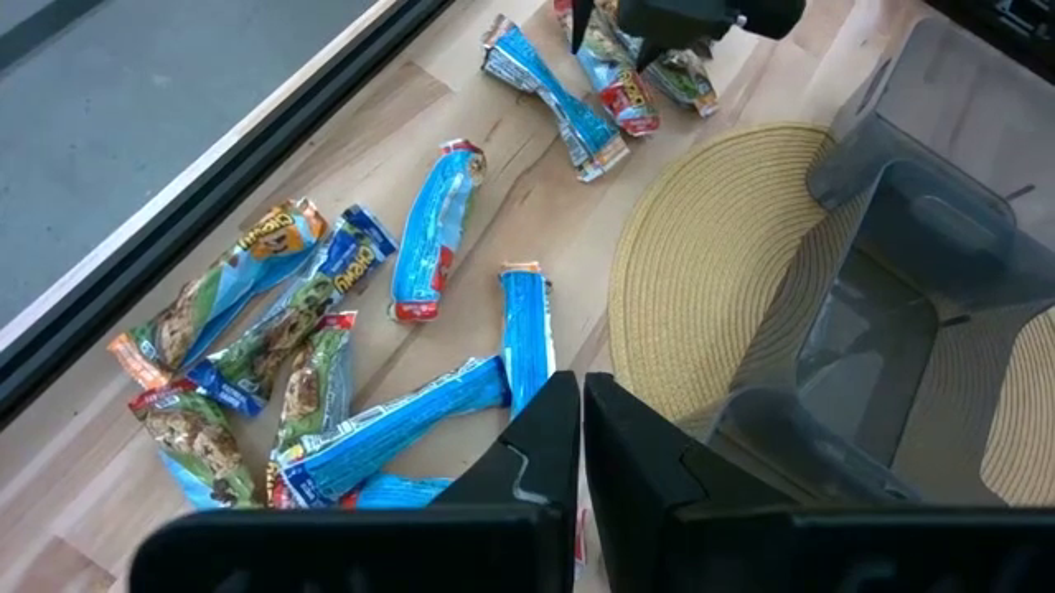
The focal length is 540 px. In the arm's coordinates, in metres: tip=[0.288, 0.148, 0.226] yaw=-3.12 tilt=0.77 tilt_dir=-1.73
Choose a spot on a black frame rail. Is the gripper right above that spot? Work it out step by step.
Black frame rail: at (50, 346)
Spot straight below the gripper: (487, 482)
Offset right in the image ≈ -0.235 m
Offset up in the image ≈ 0.062 m
Image right, in the arm's axes = (cos(yaw), sin(yaw)) = (cos(-3.12), sin(-3.12)) = (-1.000, -0.022)
Image up, in the arm's axes = (-sin(yaw), cos(yaw)) = (0.022, -1.000)
Move = offset right · image right + offset up · image up = -0.235 · (-1.000, -0.022) + 0.062 · (0.022, -1.000) = (0.236, -0.057) m
Target = tip + move = (0.288, 0.148) + (0.236, -0.057) = (0.524, 0.091) m
Distance to move = √(0.236² + (-0.057)²) = 0.243 m
Lined up (within 0.02 m)? 0.243 ≥ 0.02, so no
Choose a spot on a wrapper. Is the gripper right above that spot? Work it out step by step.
Wrapper: at (162, 345)
Spot straight below the gripper: (487, 482)
Offset right in the image ≈ -0.177 m
Offset up in the image ≈ 0.063 m
Image right, in the arm's axes = (cos(yaw), sin(yaw)) = (cos(-3.12), sin(-3.12)) = (-1.000, -0.022)
Image up, in the arm's axes = (-sin(yaw), cos(yaw)) = (0.022, -1.000)
Move = offset right · image right + offset up · image up = -0.177 · (-1.000, -0.022) + 0.063 · (0.022, -1.000) = (0.178, -0.059) m
Target = tip + move = (0.288, 0.148) + (0.178, -0.059) = (0.466, 0.089) m
Distance to move = √(0.178² + (-0.059)²) = 0.188 m
Lined up (within 0.02 m)? 0.188 ≥ 0.02, so no
